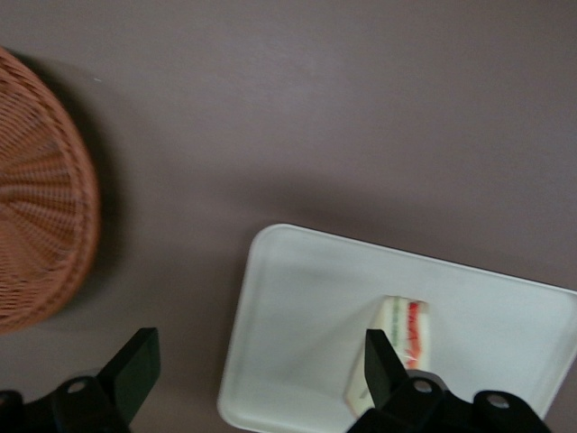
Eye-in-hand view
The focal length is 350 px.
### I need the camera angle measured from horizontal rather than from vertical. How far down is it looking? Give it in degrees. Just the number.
76

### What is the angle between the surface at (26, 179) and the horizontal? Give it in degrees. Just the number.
3

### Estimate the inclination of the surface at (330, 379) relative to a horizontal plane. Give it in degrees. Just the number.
0

